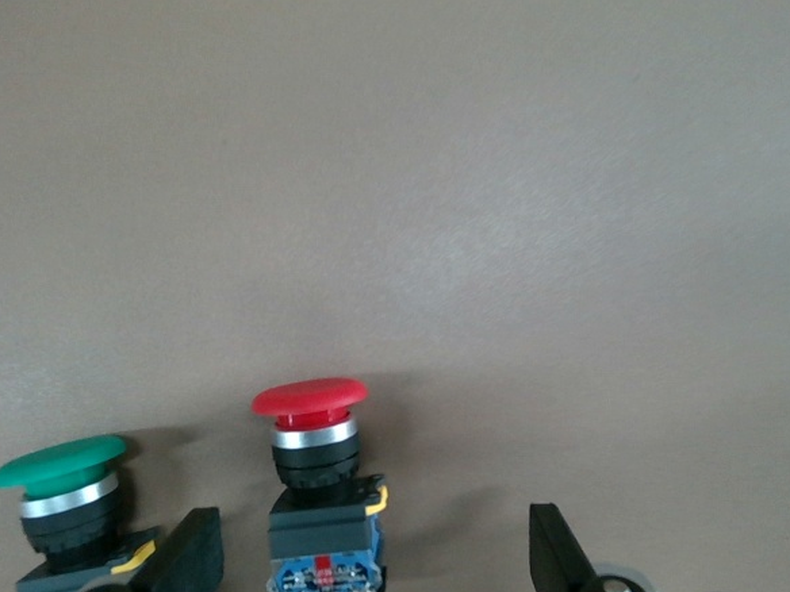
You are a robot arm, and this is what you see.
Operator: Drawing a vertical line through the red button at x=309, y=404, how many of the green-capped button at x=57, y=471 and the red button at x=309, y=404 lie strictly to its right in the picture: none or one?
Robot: None.
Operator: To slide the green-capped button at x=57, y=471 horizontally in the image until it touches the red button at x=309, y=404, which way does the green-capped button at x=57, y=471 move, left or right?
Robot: Right.
